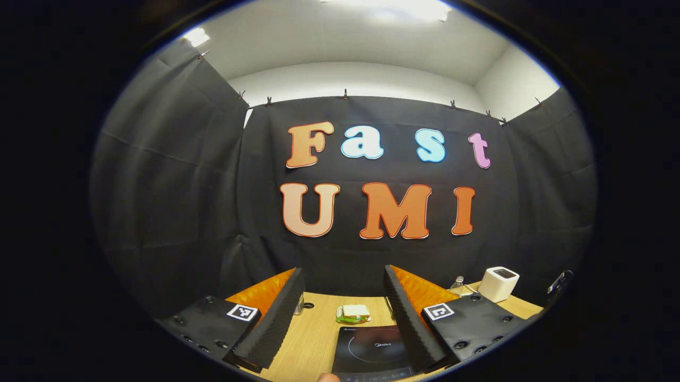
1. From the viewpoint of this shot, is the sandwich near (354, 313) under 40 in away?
Yes.
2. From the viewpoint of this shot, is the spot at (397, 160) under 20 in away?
No.
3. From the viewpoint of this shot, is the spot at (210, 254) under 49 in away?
Yes.
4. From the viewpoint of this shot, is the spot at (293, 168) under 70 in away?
Yes.
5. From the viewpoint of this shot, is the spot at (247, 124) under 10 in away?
No.
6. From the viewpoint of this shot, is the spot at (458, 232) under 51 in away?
Yes.
